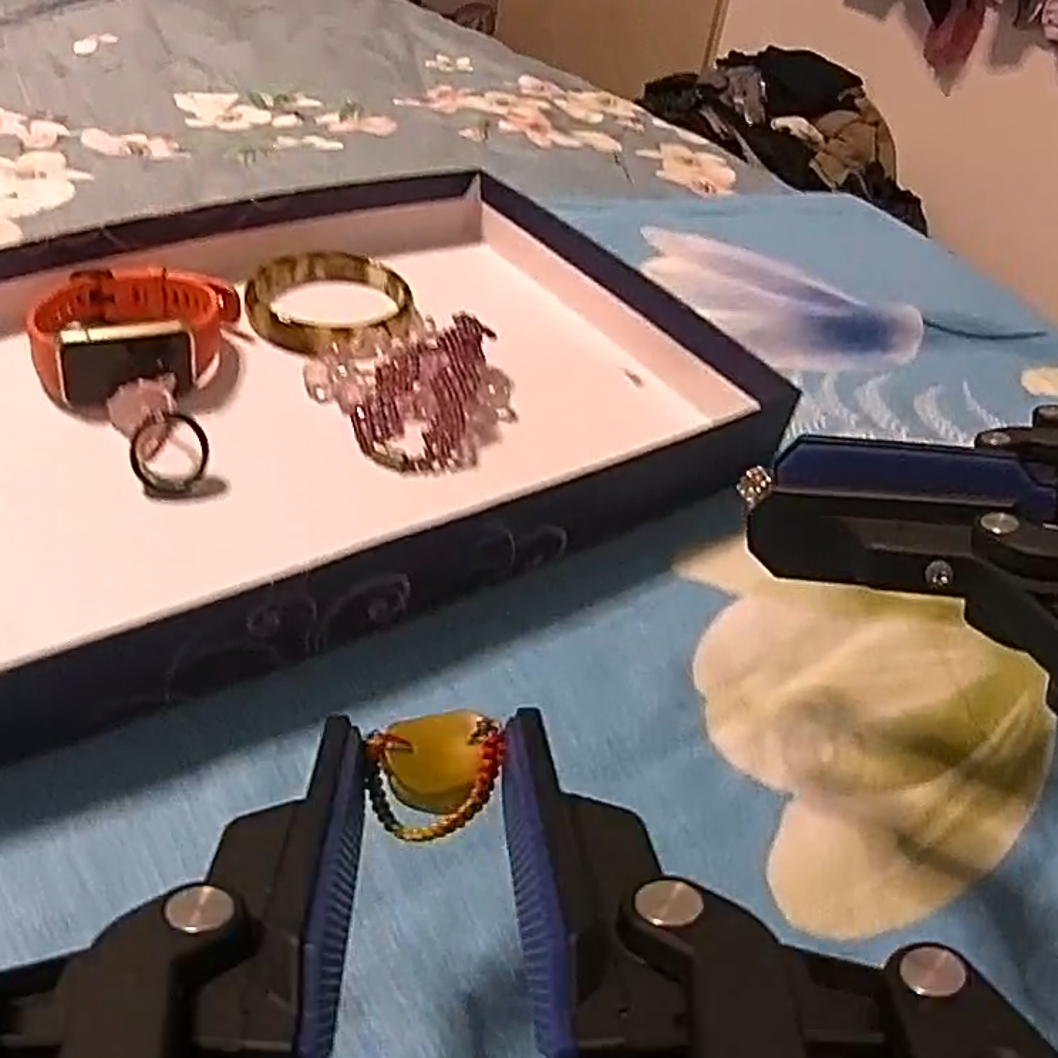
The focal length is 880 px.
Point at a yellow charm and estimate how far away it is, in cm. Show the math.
Location: (431, 757)
Edges: (437, 715), (437, 814)
Size in pixels = 814 - 715 = 99 px
Real size ≈ 1.4 cm
Distance = focal length * real size / size in pixels = 880 * 1.4 / 99 = 12.4 cm
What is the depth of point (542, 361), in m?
0.312
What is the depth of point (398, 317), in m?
0.305
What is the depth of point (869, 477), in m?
0.164
